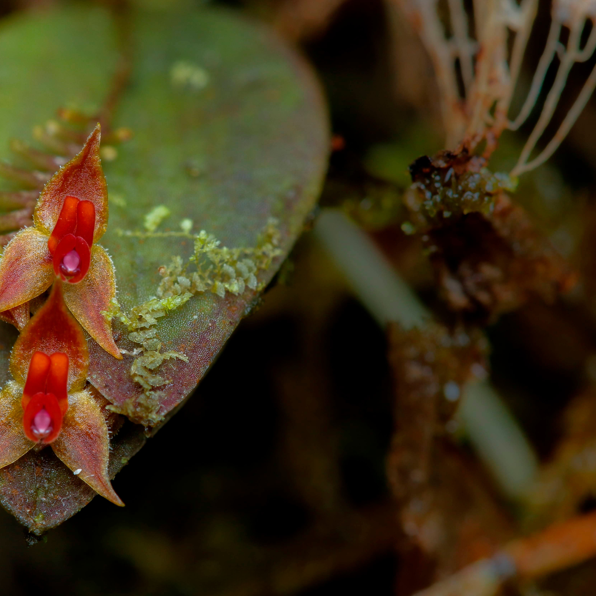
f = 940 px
(1) Looking at this picture, how long is the small red orchid at (x=62, y=250)? Tell me briefly.
Solution: The span of the small red orchid at (x=62, y=250) along its longest direction is 0.4 inches.
(2) What's the camera depth reading for the small red orchid at (x=62, y=250)? Tell me briefly.
Solution: In this image, the depth of the small red orchid at (x=62, y=250) is roughly 1.7 inches.
